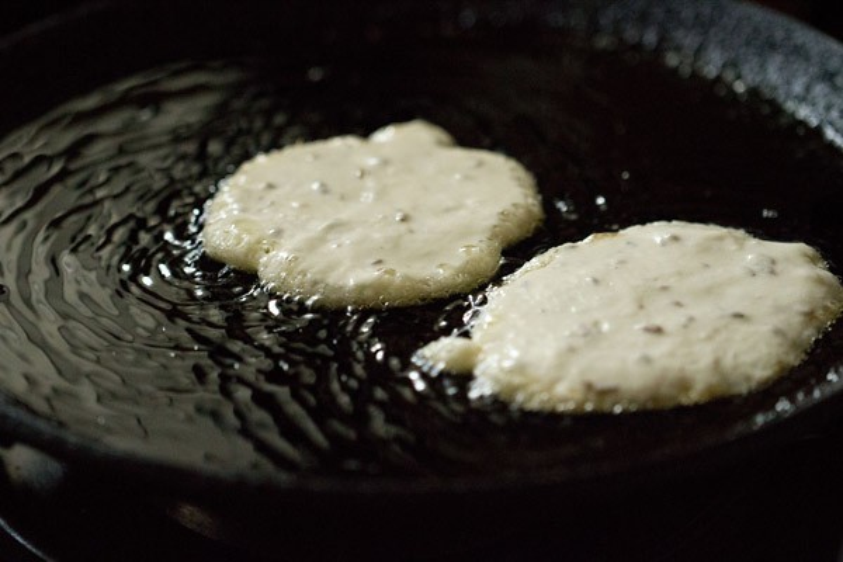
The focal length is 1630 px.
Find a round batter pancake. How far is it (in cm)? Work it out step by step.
Location: (371, 217)
Edges: (205, 228), (540, 205)
Size in the image = sqrt((540 - 205)**2 + (228 - 205)**2) = 336 px
Real size ~ 9.0 cm
Depth = focal length * real size / size in the image = 1630 * 9.0 / 336 = 43.7 cm
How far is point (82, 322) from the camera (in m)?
0.404
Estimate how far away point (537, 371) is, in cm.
37.9
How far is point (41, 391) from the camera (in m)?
0.380
